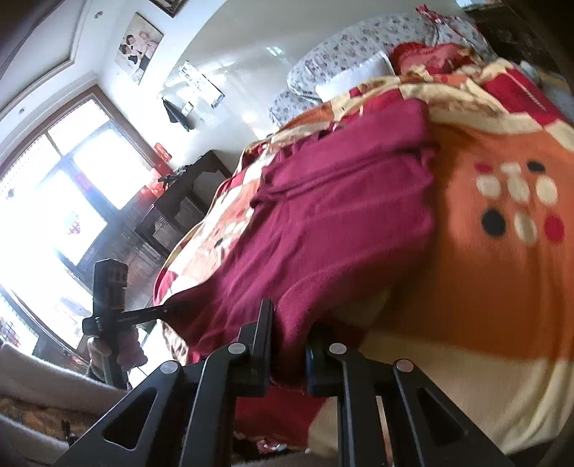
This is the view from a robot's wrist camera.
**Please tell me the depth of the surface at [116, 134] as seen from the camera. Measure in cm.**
189.0cm

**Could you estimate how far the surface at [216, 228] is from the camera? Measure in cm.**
58.7cm

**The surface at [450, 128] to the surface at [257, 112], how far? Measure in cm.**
159.6cm

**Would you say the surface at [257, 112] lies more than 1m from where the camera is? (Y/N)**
Y

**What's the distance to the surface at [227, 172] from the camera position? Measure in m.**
2.084m

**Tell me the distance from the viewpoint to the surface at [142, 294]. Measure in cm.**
216.3cm

